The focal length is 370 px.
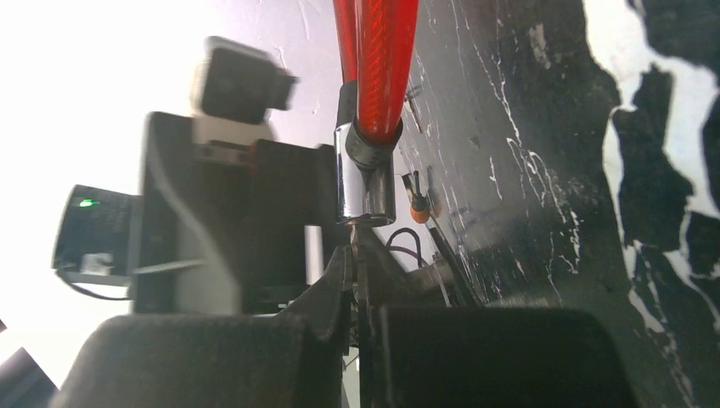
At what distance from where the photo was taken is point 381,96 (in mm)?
98

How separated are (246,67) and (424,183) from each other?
21.9 centimetres

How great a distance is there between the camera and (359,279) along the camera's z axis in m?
0.10

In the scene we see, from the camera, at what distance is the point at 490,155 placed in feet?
0.40

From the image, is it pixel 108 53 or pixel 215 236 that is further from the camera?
pixel 108 53

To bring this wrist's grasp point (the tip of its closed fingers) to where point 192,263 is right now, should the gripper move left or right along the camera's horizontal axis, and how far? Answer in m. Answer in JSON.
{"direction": "left", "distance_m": 0.069}

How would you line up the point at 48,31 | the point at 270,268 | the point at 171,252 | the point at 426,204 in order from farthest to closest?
the point at 48,31 → the point at 426,204 → the point at 171,252 → the point at 270,268

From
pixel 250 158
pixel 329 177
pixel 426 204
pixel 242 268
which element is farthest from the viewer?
pixel 426 204

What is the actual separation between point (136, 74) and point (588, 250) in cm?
74.1

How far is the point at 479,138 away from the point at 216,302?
0.11 metres

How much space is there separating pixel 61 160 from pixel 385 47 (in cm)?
82.1

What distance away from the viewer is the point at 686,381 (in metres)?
0.06

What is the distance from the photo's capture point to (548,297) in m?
0.11

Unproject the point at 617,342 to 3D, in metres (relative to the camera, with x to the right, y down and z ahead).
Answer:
(0.056, 0.029, 0.079)

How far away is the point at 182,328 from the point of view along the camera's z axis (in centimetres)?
3.3

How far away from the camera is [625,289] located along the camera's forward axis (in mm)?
69

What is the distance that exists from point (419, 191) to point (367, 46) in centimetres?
36.2

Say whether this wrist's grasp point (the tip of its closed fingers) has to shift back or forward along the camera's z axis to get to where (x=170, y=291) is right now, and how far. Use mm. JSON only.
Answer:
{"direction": "forward", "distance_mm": 23}

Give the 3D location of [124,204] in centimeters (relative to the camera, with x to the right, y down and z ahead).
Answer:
(-15.6, -0.2, 24.0)

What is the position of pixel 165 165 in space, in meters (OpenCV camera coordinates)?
(-0.086, -0.019, 0.162)

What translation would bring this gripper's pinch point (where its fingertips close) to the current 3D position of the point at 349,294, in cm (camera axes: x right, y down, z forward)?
(0.5, 0.4, -5.6)

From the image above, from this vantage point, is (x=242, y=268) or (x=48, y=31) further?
(x=48, y=31)

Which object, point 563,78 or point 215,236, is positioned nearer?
point 563,78

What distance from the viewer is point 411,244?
20.84 inches

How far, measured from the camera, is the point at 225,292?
126 millimetres

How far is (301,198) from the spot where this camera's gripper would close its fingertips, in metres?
0.06

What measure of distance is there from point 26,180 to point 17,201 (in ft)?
0.18
